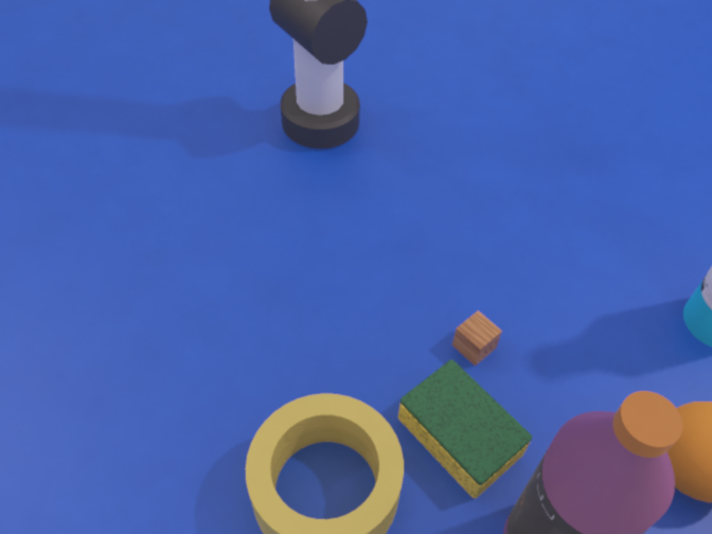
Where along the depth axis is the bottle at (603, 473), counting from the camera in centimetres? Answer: Approximately 36.4cm.
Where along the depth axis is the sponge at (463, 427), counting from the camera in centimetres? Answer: Approximately 52.6cm.
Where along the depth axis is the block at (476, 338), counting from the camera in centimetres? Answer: Approximately 58.2cm.
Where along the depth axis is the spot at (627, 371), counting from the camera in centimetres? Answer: Approximately 59.7cm.
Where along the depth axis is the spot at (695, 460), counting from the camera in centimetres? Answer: Approximately 49.0cm.
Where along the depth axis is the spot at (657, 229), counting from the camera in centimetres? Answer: Approximately 69.7cm.
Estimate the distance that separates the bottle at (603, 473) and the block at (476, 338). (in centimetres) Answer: Best guess: 22.5cm.
